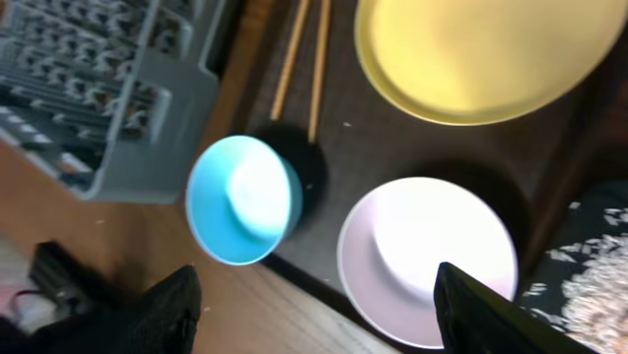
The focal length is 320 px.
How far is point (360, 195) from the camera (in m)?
0.29
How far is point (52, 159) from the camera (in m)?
0.37
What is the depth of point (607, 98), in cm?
22.0
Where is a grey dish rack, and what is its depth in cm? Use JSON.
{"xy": [110, 60], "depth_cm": 44.1}
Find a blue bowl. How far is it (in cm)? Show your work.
Position in the image: (245, 192)
Edges: (199, 159), (280, 240)
Size in the image = √((280 - 199)² + (240 - 159)²) = 115 px
Actual size ≈ 11.2 cm
Distance = focal length · actual size / size in the image = 320 · 11.2 / 115 = 31.2 cm
